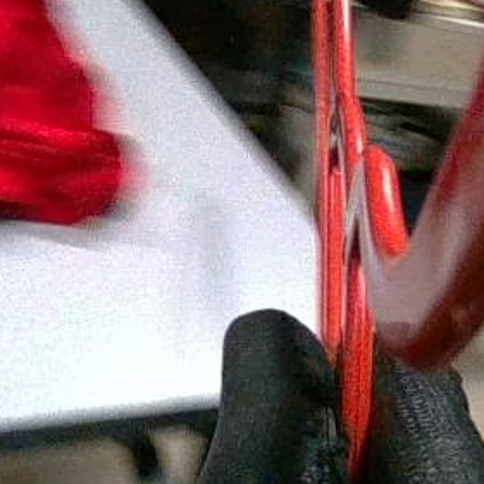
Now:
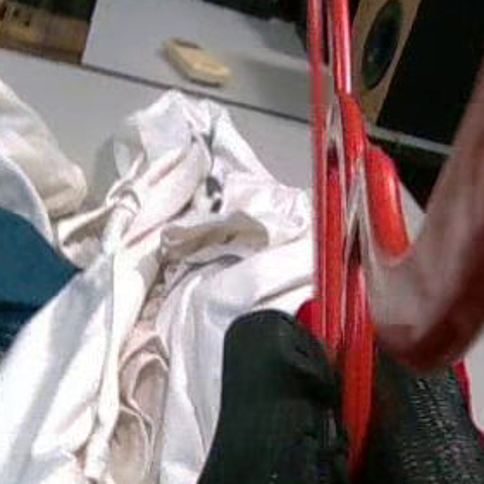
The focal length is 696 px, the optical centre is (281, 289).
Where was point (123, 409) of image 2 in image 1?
out of view
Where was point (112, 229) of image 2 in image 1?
out of view
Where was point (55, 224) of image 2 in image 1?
out of view
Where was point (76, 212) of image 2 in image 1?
out of view
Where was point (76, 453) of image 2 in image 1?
out of view
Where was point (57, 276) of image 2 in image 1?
out of view
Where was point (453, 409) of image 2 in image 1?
on the gripper
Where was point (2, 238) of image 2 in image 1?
out of view
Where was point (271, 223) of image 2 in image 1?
out of view
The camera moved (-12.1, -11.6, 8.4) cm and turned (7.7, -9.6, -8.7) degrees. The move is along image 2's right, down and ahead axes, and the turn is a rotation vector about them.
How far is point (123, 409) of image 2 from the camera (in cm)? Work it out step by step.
Match in image 1: out of view, so can't triangulate
Estimated depth ~ 25.3 cm
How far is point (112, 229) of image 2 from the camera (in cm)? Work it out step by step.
Match in image 1: out of view, so can't triangulate
Estimated depth ~ 34.3 cm
